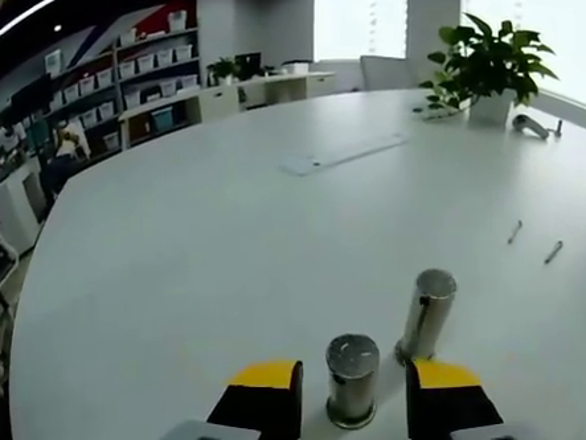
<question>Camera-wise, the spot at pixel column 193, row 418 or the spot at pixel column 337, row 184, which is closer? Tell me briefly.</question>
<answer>The spot at pixel column 193, row 418, it seems.</answer>
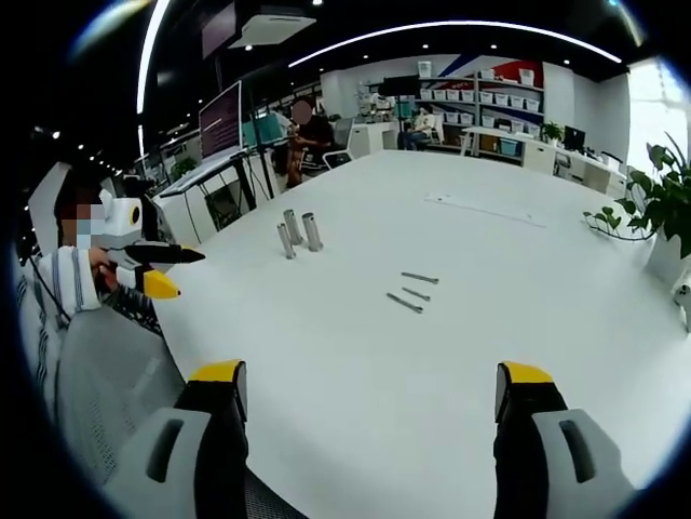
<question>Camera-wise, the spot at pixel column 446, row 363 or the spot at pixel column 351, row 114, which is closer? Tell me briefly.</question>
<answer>The spot at pixel column 446, row 363, it seems.</answer>
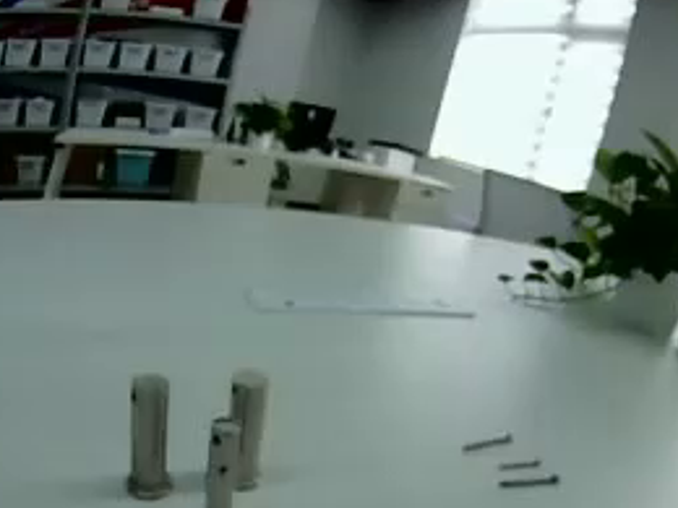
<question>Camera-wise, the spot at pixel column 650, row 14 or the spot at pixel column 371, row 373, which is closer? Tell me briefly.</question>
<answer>The spot at pixel column 371, row 373, it seems.</answer>
